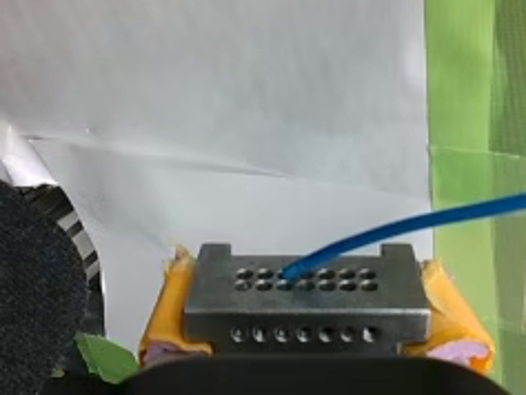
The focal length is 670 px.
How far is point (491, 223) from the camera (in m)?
0.27
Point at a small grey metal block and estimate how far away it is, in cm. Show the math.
Pixel: (351, 311)
Opposite edges: (189, 299), (425, 299)
Size in the image = 425 - 189 = 236 px
True size ~ 3.8 cm
Distance from the camera = focal length * true size / size in the image = 670 * 3.8 / 236 = 10.8 cm
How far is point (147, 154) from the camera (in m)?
0.37
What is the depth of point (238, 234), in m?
0.37
